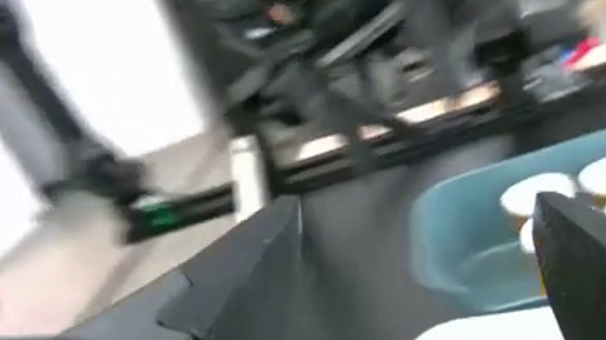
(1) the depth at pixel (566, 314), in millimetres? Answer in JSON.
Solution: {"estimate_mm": 88}
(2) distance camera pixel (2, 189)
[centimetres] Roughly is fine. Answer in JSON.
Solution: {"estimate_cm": 425}
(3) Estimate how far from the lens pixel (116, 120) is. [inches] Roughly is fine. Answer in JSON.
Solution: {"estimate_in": 166}
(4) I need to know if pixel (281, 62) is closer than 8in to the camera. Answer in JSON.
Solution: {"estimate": false}
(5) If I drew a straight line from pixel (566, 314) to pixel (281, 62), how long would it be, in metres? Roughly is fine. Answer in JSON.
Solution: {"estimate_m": 0.25}
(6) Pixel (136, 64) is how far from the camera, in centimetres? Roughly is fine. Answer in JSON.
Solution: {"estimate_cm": 409}
